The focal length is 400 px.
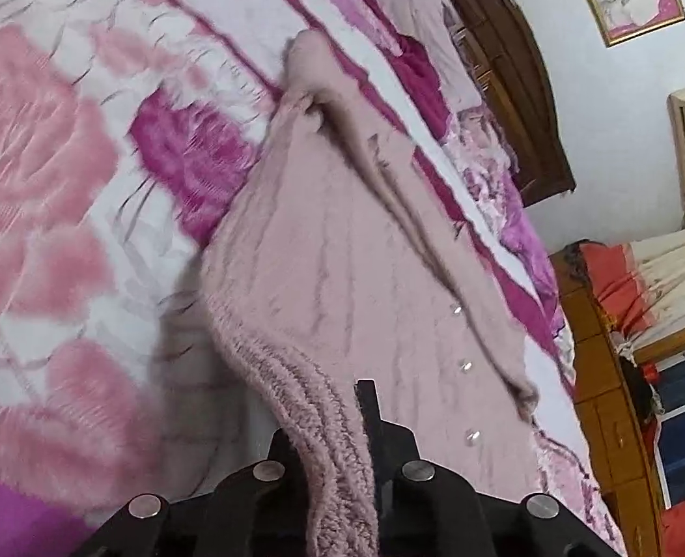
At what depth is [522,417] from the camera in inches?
18.49

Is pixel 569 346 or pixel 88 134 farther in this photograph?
pixel 569 346

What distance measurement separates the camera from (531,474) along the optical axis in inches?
16.14

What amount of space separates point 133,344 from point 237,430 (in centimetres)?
4.3

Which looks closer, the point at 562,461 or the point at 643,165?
the point at 562,461

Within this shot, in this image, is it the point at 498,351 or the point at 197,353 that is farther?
the point at 498,351

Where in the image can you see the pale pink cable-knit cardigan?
(344, 302)

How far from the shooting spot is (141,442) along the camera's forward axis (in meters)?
0.092

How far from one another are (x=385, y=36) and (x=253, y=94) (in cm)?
125.5

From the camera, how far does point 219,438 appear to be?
113 mm

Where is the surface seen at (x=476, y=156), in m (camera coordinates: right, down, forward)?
(0.423, -0.390, 1.185)

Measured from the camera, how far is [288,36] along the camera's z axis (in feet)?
1.108

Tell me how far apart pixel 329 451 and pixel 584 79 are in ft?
7.988

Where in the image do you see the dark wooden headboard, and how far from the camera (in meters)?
[506,68], 1.758 meters

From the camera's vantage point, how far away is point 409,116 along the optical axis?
0.732 m

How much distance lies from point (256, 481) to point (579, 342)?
94.59 inches

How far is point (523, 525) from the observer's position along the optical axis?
0.060 m

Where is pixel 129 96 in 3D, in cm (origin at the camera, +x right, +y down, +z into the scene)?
(-8.6, -7.4, 13.4)

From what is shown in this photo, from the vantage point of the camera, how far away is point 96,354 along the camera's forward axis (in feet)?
0.300
